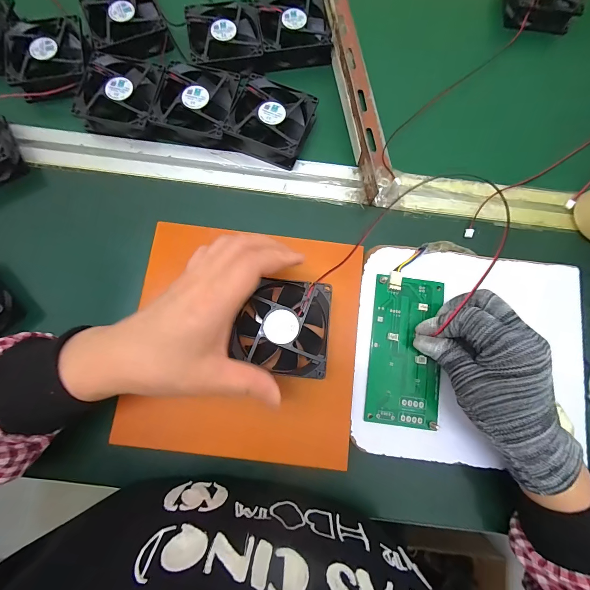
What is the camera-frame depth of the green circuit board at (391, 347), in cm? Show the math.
Opposite edges: (412, 278), (399, 425)
Physical size parallel to the image plane ≈ 13.6 cm
Size in the image = sqrt((412 - 399)^2 + (425 - 278)^2) = 148 px
Focal length ≈ 300 px
Distance = focal length * physical size / size in the image = 300 * 13.6 / 148 = 27.6 cm
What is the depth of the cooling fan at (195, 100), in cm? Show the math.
Opposite edges: (203, 67), (182, 144)
Physical size parallel to the image plane ≈ 8.7 cm
Size in the image = sqrt((203 - 182)^2 + (144 - 67)^2) = 80 px
Distance = focal length * physical size / size in the image = 300 * 8.7 / 80 = 32.6 cm
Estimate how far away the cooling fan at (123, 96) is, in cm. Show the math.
Opposite edges: (78, 89), (153, 105)
Physical size parallel to the image plane ≈ 8.4 cm
Size in the image = sqrt((153 - 78)^2 + (105 - 89)^2) = 77 px
Distance = focal length * physical size / size in the image = 300 * 8.4 / 77 = 32.7 cm
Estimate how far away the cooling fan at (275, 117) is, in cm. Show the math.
Opposite edges: (231, 108), (309, 135)
Physical size parallel to the image plane ≈ 8.8 cm
Size in the image = sqrt((309 - 231)^2 + (135 - 108)^2) = 83 px
Distance = focal length * physical size / size in the image = 300 * 8.8 / 83 = 31.8 cm
